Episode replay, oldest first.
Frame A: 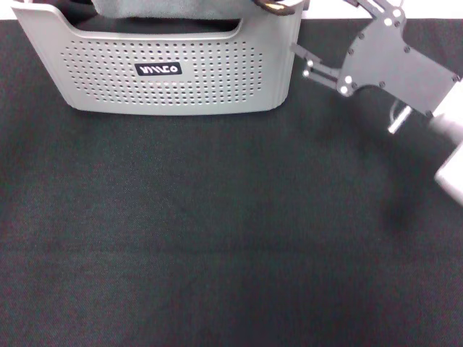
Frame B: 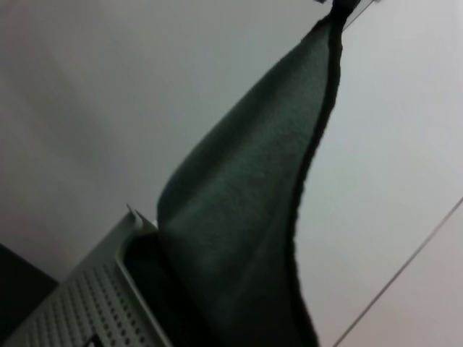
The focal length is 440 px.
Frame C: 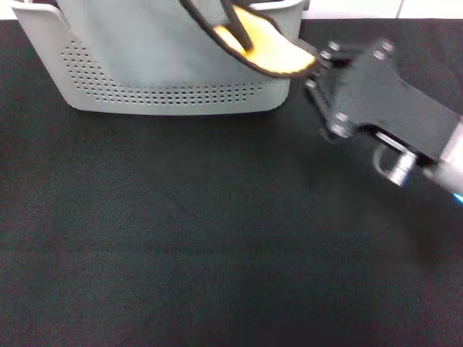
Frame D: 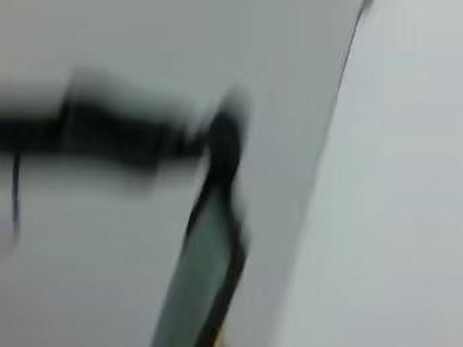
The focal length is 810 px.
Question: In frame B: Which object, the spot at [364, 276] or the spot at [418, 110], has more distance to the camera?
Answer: the spot at [418, 110]

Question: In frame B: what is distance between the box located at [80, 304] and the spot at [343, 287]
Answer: 334 millimetres

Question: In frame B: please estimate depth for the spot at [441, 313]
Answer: 548 millimetres

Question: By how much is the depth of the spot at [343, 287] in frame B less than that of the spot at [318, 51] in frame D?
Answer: 333 millimetres

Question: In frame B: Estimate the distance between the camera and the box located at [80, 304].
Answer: 392 millimetres

